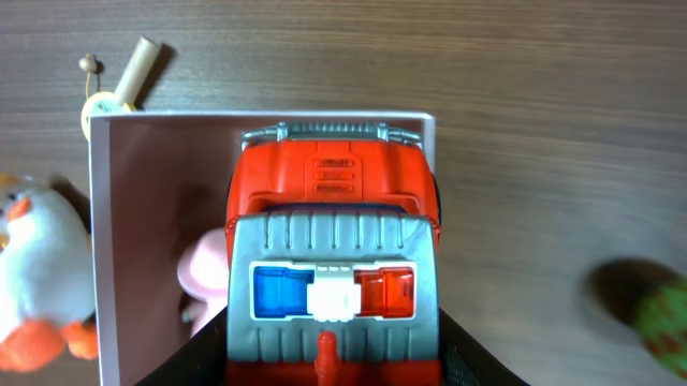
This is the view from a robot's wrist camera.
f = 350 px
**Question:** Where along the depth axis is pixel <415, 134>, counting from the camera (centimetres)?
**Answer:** 8.5

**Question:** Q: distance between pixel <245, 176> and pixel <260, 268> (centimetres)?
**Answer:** 2.3

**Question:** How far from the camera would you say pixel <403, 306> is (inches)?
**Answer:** 2.7

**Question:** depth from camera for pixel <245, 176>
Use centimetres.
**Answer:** 8.0

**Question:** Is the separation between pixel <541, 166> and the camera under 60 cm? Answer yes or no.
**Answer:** Yes

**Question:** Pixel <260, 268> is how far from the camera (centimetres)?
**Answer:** 6.7

